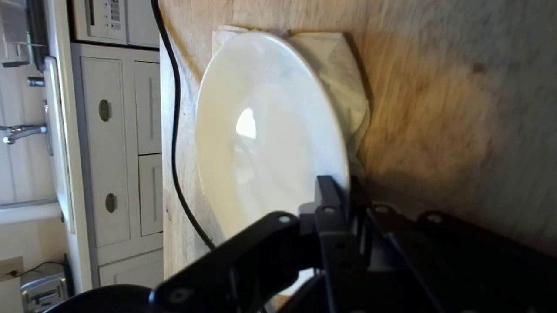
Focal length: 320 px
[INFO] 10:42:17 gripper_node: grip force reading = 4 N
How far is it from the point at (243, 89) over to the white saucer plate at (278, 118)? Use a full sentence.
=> The 3D distance between the point at (243, 89) and the white saucer plate at (278, 118) comes to 1.5 inches.
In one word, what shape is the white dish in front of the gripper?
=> Round
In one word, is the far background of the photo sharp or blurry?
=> Blurry
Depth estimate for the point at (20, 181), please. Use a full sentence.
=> Measured from the camera, the point at (20, 181) is 60.2 inches away.
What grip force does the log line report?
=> 4 N
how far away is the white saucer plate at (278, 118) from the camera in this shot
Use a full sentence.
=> In camera coordinates, the white saucer plate at (278, 118) has a depth of 8.3 inches.
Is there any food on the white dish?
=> No, it's empty.
